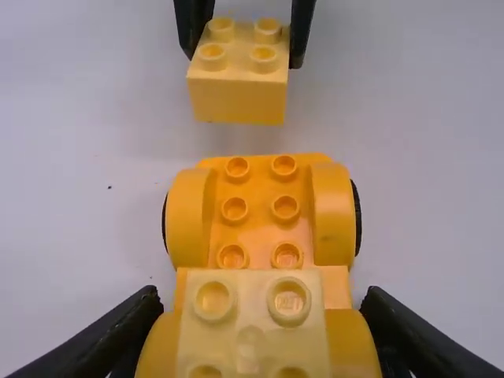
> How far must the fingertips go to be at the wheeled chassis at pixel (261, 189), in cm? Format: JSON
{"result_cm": 4}
